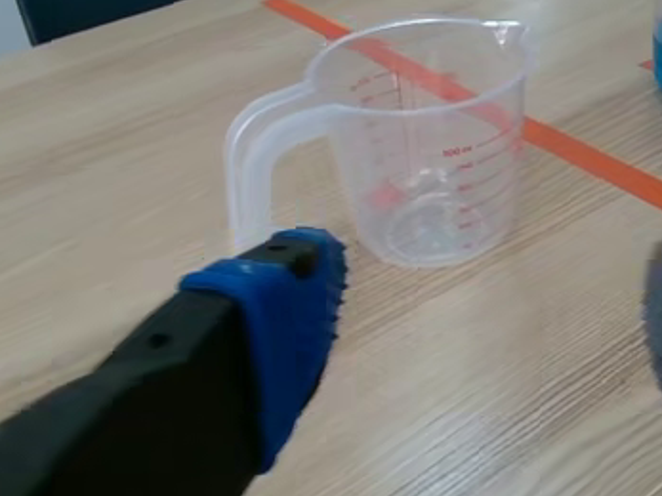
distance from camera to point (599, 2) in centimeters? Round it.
Approx. 56 cm
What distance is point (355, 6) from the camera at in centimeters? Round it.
Approx. 62 cm
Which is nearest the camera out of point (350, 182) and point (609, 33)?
Point (350, 182)
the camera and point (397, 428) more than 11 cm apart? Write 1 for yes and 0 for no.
1
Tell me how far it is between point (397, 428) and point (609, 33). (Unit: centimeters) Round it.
Approx. 37 cm
